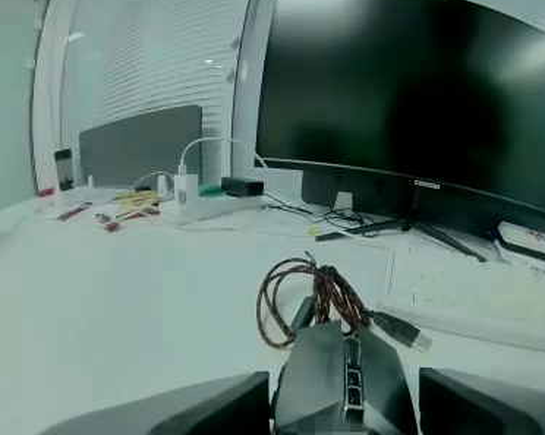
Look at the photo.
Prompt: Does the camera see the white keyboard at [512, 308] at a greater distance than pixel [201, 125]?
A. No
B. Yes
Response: A.

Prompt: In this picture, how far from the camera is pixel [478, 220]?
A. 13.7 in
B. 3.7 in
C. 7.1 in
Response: A.

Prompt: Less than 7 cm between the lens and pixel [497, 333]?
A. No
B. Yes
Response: A.

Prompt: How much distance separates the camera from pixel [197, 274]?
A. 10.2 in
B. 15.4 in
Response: A.

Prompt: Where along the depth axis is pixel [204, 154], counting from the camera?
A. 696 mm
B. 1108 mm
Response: A.

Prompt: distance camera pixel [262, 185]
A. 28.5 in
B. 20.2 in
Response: B.

